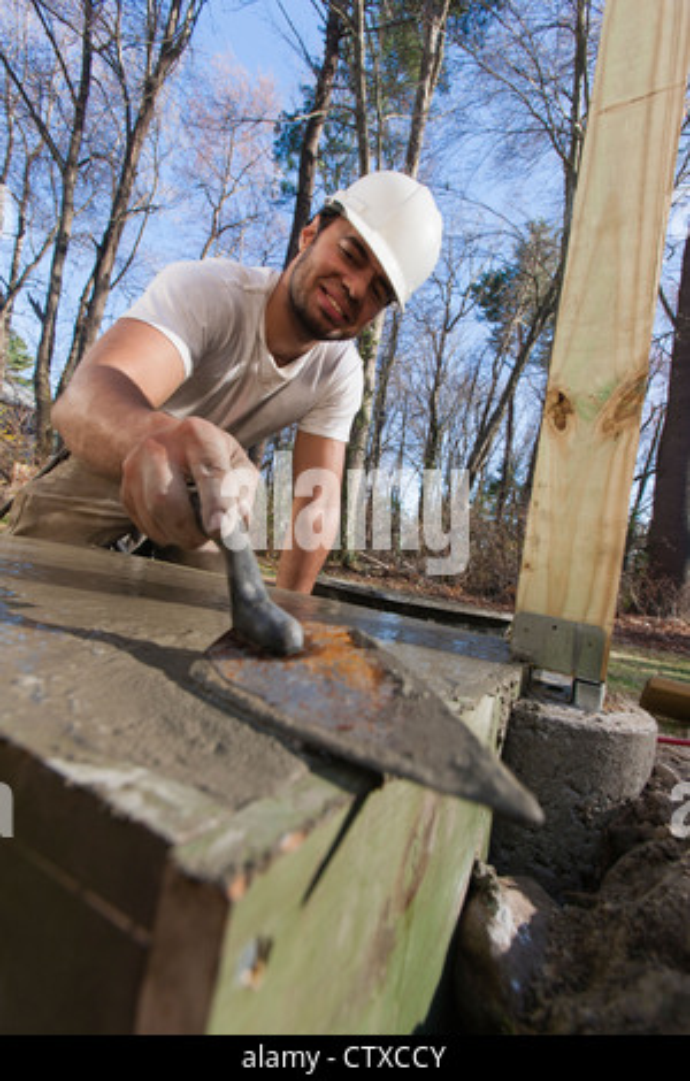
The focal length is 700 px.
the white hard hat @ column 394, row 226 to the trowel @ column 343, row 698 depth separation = 647 mm.
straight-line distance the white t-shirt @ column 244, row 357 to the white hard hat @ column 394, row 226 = 324 mm.
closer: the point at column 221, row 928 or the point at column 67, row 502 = The point at column 221, row 928.
